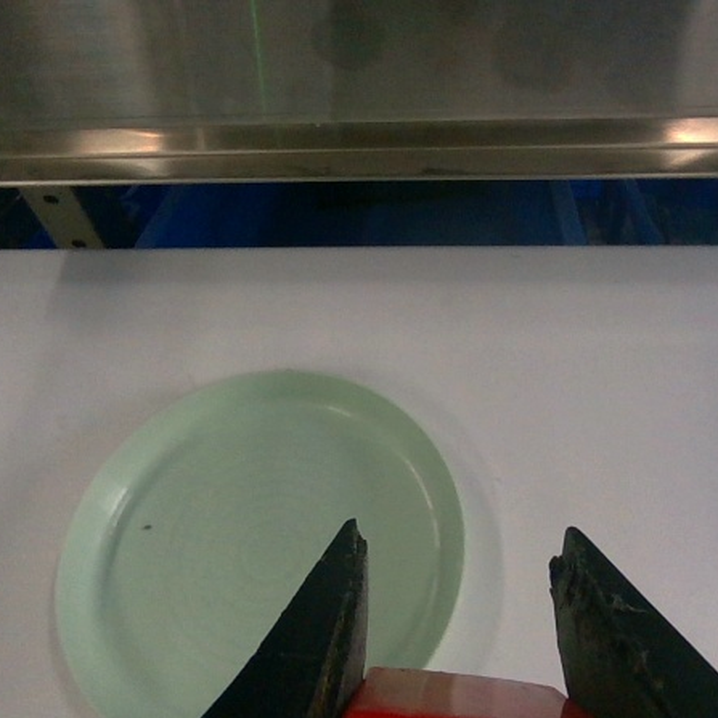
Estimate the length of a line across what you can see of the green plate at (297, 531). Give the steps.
Physical size ≈ 18.8 cm
Edge pixels: (56, 616), (452, 477)
Size in pixels = √((452 - 56)² + (616 - 477)²) = 420 px
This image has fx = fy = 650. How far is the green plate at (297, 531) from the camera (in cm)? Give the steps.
Distance from the camera = focal length · physical size / size in pixels = 650 · 18.8 / 420 = 29.1 cm
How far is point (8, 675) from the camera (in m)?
0.279
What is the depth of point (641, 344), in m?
0.357
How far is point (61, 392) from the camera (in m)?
0.360
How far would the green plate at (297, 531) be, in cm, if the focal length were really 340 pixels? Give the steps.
Distance from the camera = focal length · physical size / size in pixels = 340 · 18.8 / 420 = 15.2 cm
